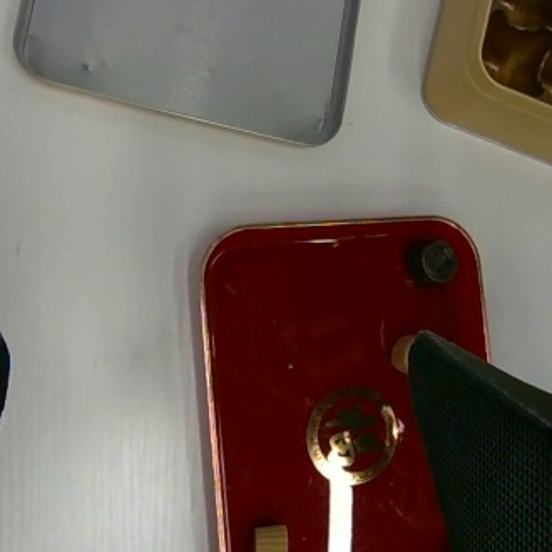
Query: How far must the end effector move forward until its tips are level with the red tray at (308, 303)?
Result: 14.4 cm
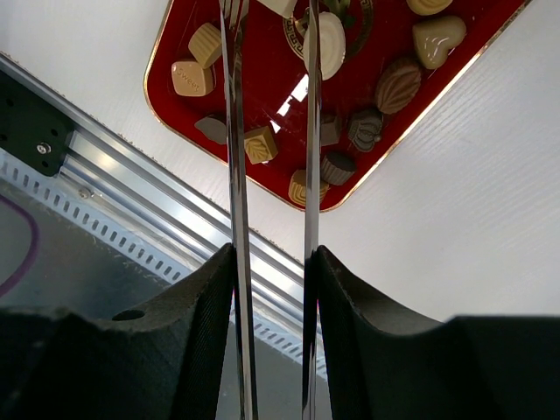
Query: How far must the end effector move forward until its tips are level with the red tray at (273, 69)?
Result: 13.8 cm
